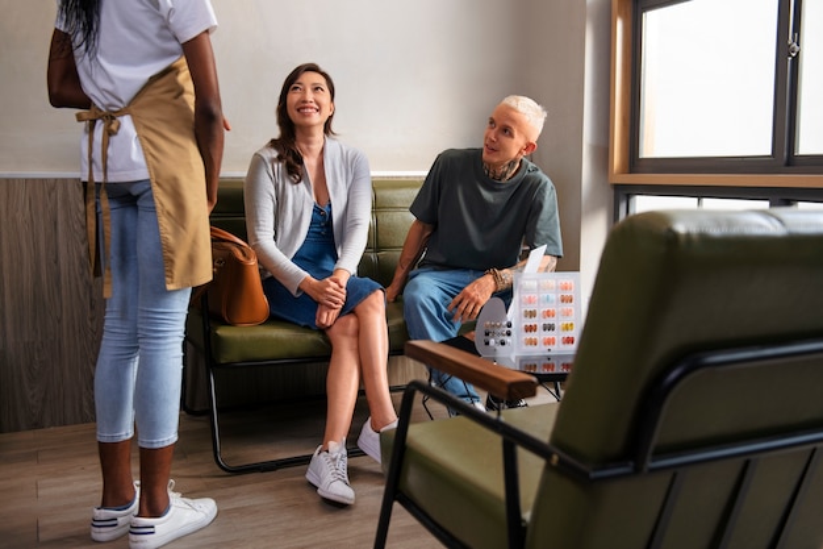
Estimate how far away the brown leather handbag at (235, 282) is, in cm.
281.4
